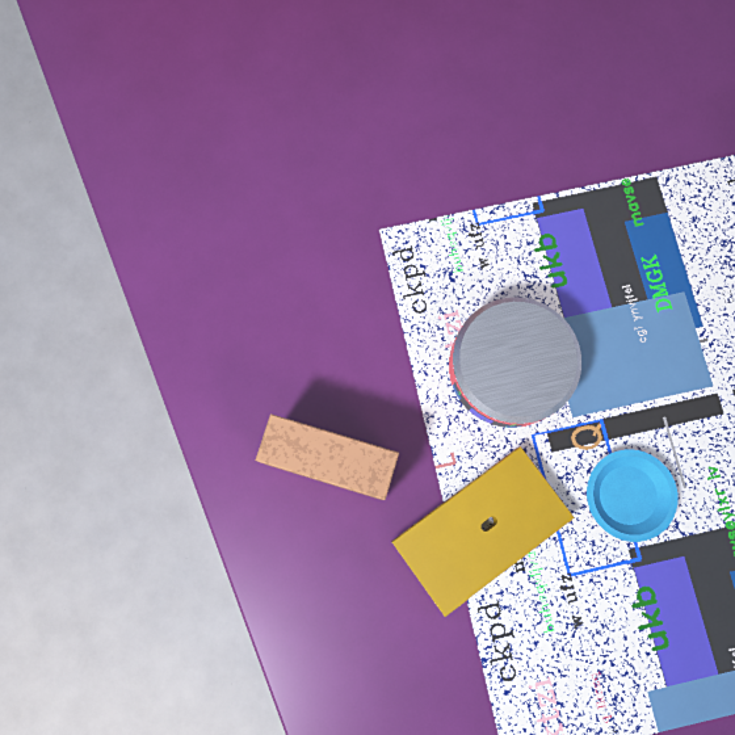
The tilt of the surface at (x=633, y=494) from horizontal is 0°.
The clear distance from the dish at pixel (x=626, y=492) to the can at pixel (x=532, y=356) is 4.4 centimetres.
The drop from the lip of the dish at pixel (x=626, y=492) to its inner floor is 0.7 centimetres.
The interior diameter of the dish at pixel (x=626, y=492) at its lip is 5.2 centimetres.
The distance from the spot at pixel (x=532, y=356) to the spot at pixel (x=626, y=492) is 11.5 centimetres.
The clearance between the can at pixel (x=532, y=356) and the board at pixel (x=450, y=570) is 1.3 centimetres.
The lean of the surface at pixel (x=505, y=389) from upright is 90°.
